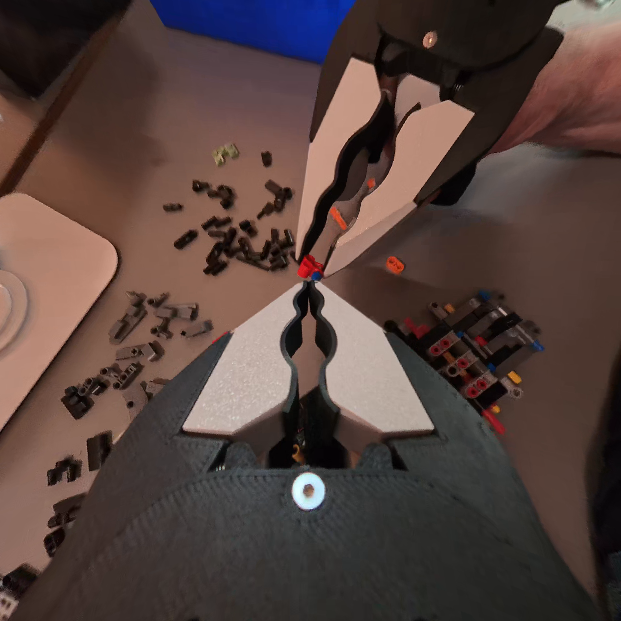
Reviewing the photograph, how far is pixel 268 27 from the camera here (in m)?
0.27

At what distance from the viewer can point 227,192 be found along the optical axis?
242 millimetres

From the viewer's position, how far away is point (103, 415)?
0.21m

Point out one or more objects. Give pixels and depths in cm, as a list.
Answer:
- table (503, 235): 22.1 cm

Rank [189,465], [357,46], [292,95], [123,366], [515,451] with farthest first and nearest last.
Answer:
[292,95] > [123,366] > [515,451] > [357,46] > [189,465]

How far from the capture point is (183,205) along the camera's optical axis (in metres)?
0.26

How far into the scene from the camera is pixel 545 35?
3.91 inches

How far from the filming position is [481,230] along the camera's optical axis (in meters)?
0.22

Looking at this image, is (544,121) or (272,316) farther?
(544,121)

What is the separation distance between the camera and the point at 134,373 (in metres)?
0.22

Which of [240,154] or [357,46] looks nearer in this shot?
[357,46]

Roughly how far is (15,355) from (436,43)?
36.9 centimetres

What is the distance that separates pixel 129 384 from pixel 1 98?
0.39 m

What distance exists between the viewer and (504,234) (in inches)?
8.69

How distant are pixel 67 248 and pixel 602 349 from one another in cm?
46.3

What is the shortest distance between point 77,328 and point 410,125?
299 millimetres

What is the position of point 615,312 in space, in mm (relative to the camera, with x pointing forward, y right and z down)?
(199, 232, 2)

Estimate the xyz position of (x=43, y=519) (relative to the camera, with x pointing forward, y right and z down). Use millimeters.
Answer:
(201, -206, 161)
